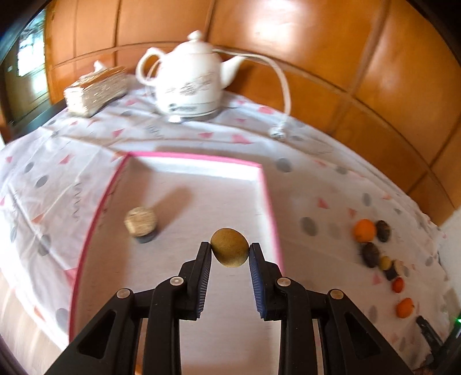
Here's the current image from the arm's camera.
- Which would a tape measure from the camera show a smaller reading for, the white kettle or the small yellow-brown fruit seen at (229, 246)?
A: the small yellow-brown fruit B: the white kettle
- A
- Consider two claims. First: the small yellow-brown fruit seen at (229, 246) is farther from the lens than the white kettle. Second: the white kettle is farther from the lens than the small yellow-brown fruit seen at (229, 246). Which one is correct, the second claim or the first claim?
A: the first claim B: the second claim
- B
